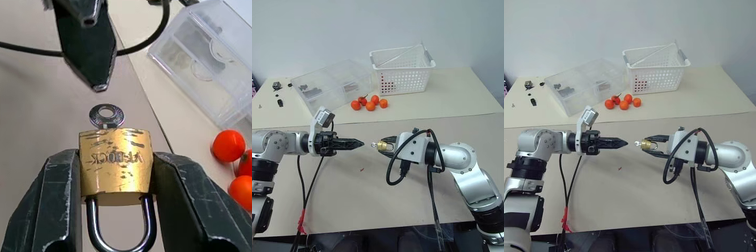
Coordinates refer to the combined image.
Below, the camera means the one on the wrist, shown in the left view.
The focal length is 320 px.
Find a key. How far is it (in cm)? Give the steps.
Pixel: (106, 116)
Opposite edges: (89, 116), (124, 116)
Span in pixels = 124 − 89 = 35 px
Real span ≈ 1.2 cm
Depth = focal length × real span / span in pixels = 320 × 1.2 / 35 = 11.0 cm
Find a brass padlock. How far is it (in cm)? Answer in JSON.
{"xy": [116, 167], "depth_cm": 9.2}
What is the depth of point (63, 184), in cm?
7.7
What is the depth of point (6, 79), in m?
0.292
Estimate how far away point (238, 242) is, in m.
0.061
